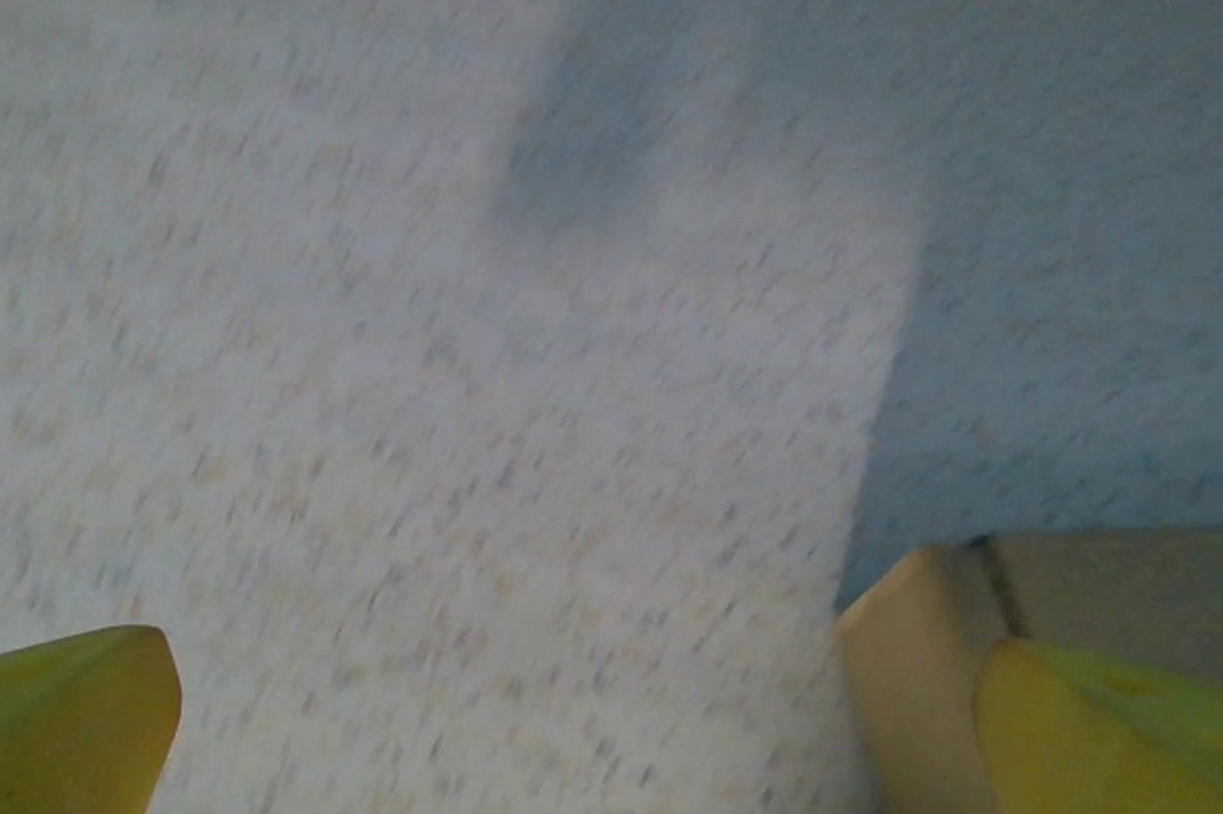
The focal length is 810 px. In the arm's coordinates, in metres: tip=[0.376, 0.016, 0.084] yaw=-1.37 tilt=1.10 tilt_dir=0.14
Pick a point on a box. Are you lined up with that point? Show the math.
Box: pixel (918, 685)
Going straight down, the gripper lands at: (525, 787)
Error right in the picture: about 0.066 m
Error up in the picture: about 0.013 m
Picture right, in the arm's axes = (cos(yaw), sin(yaw)) = (cos(-1.37), sin(-1.37)) = (0.199, -0.980)
Picture up, in the arm's axes = (-sin(yaw), cos(yaw)) = (0.980, 0.199)
Move = error right * picture right + error up * picture up = 0.066 * (0.199, -0.980) + 0.013 * (0.980, 0.199) = (0.026, -0.062) m
New position = tip + move = (0.376, 0.016) + (0.026, -0.062) = (0.402, -0.046) m
Distance to move = sqrt(0.026^2 + (-0.062)^2) = 0.067 m
Lined up (within 0.02 m)? 0.067 >= 0.02, so no
